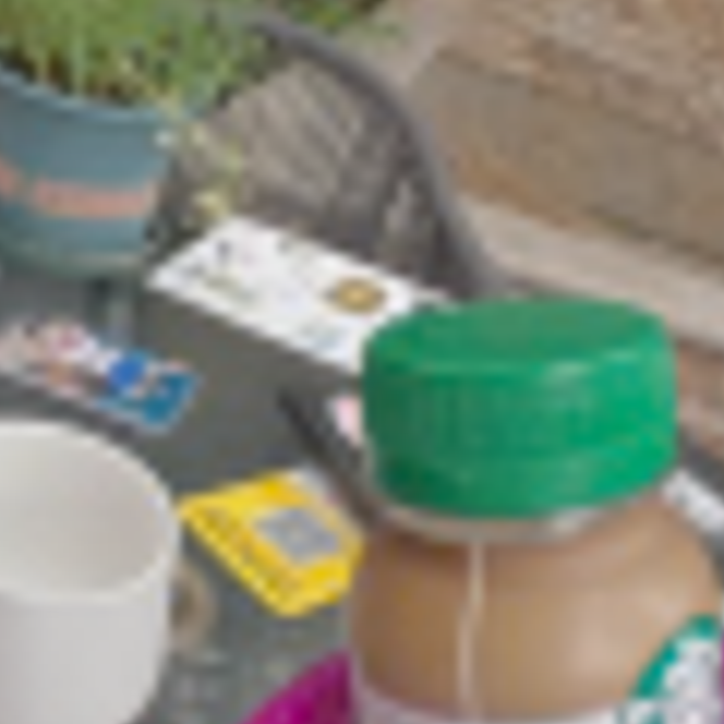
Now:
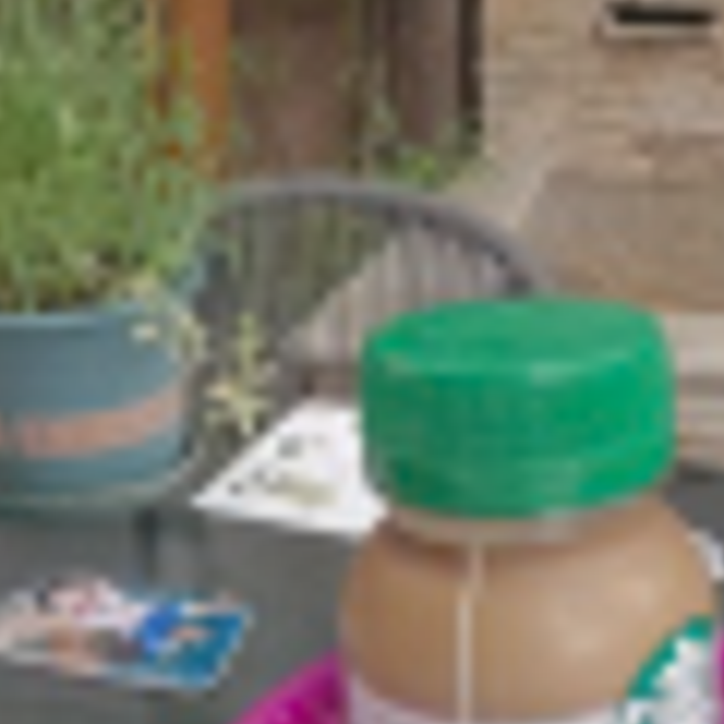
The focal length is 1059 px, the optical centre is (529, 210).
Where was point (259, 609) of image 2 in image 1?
[206, 375]
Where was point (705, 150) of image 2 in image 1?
[589, 73]
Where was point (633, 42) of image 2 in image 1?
out of view
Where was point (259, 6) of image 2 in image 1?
out of view
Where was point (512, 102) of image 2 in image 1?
out of view
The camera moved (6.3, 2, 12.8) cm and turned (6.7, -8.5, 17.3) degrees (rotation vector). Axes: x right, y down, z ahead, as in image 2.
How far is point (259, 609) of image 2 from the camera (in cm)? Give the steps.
Match in image 1: (206, 375)
Lens distortion: too large to triangulate
Depth ≈ 41.6 cm
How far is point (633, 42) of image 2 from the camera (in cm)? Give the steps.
Match in image 1: out of view, so can't triangulate
Depth ≈ 321.9 cm
